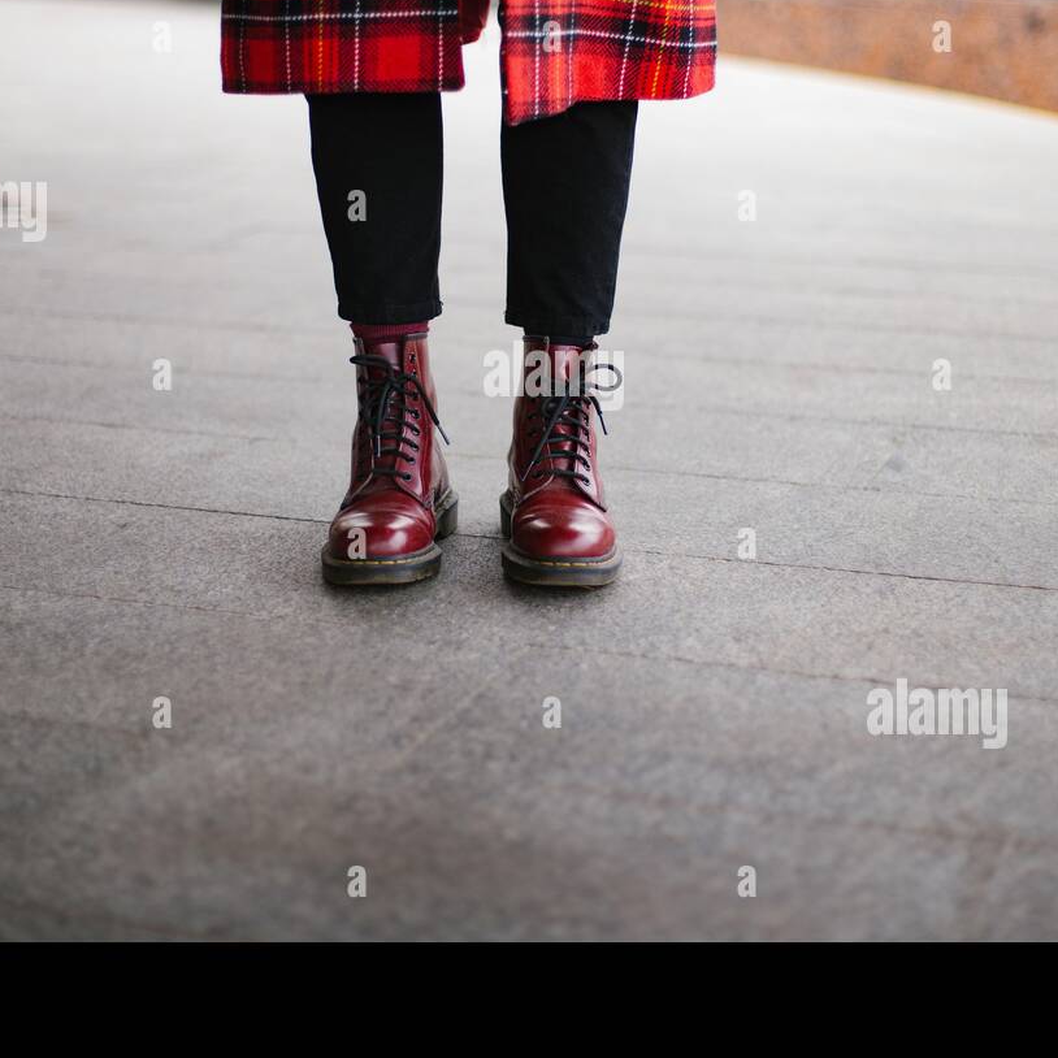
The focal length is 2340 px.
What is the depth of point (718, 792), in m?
1.728
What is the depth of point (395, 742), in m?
1.786
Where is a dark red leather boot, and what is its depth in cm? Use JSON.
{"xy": [391, 472], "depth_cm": 210.7}
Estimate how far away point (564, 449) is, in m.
2.120
